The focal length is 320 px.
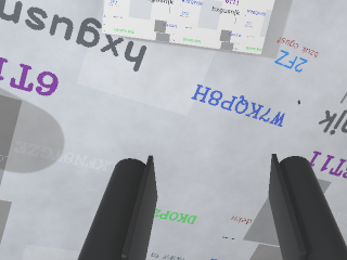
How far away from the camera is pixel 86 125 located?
33.1 centimetres

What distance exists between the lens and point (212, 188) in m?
0.390

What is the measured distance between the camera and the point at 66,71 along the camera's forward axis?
301mm

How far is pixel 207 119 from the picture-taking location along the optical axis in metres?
0.340

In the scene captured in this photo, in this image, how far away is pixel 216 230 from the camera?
0.427 metres

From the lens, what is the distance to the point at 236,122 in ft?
1.133

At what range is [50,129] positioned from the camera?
331 mm

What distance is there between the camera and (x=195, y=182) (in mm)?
383
